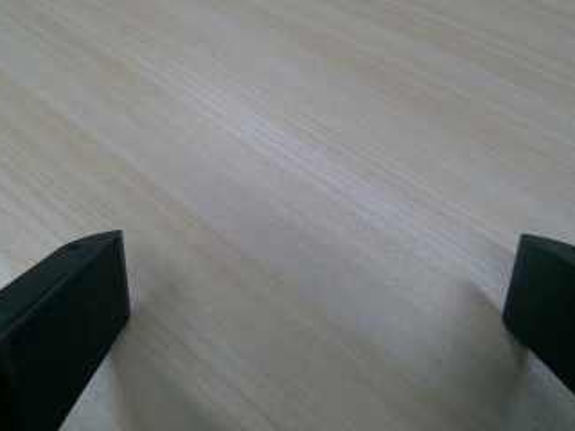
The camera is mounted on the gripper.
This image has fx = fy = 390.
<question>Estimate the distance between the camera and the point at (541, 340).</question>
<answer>About 76 mm.</answer>
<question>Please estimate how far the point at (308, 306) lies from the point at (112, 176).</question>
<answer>About 69 mm.</answer>
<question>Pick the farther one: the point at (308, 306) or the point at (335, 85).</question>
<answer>The point at (335, 85).</answer>
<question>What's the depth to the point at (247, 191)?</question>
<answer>About 113 mm.</answer>
